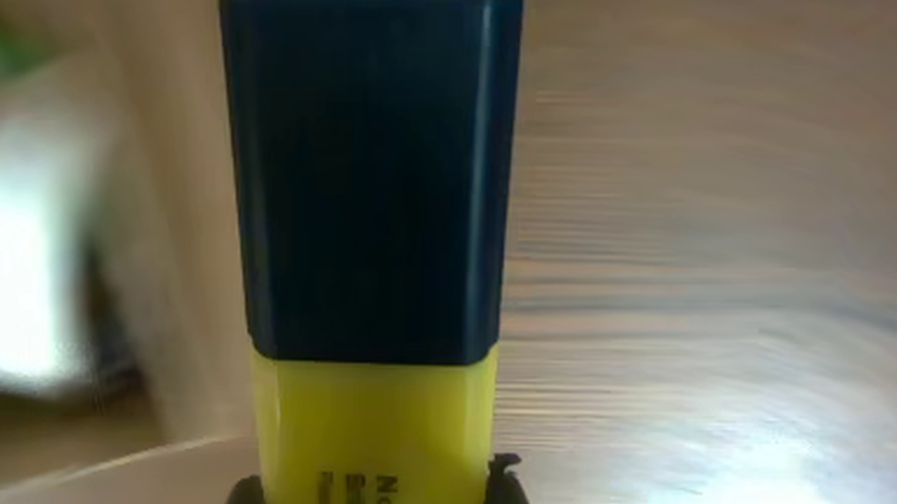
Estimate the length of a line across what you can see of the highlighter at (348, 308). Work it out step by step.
True size ≈ 2.3 cm
Opposite edges: (248, 308), (498, 308)
Size in pixels = 498 − 248 = 250 px
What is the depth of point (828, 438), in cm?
25.9
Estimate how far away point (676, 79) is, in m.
0.237
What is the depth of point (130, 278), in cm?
26.2
